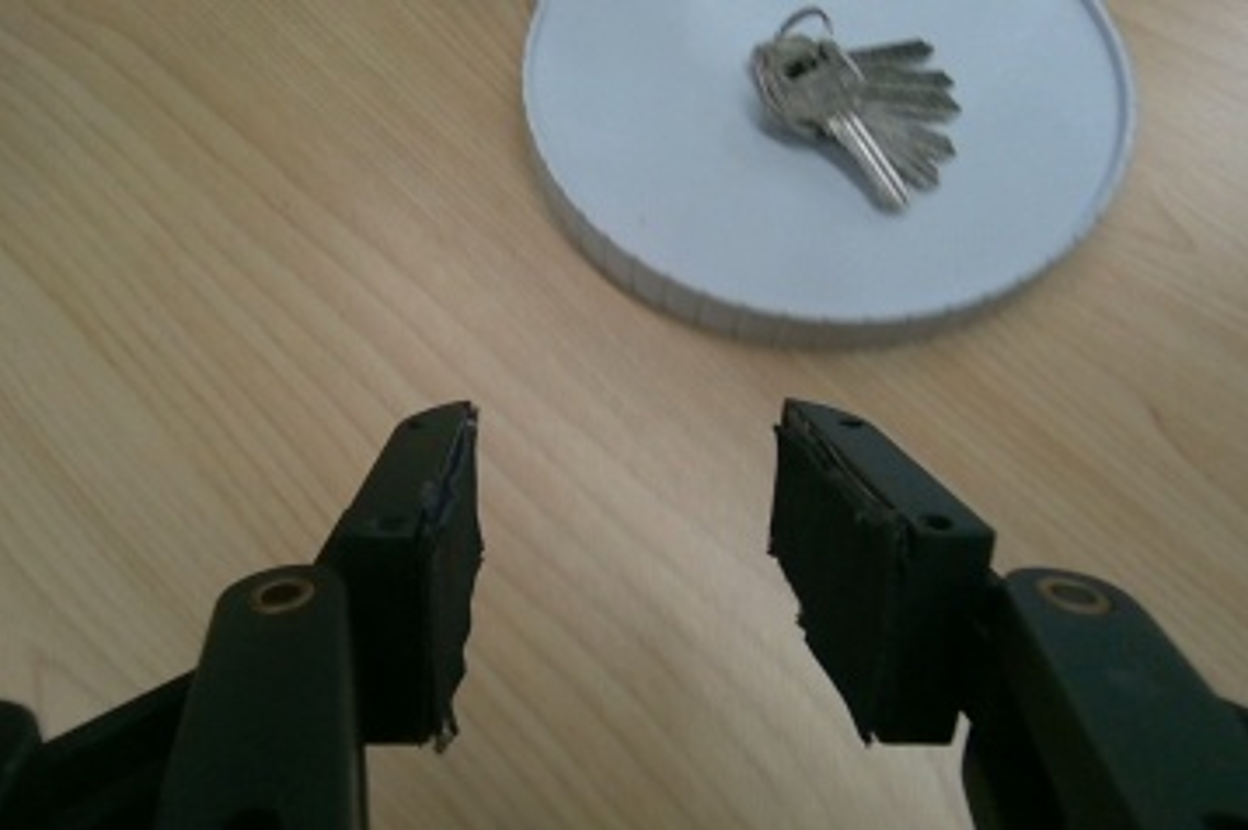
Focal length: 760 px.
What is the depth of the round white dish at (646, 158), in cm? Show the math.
True size ≈ 15.3 cm
Edge pixels: (542, 172), (1124, 172)
Size in the image = 1124 - 542 = 582 px
Distance from the camera = focal length × true size / size in the image = 760 × 15.3 / 582 = 20.0 cm
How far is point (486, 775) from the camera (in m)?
0.165
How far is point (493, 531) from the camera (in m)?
0.185
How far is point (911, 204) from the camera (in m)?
0.199
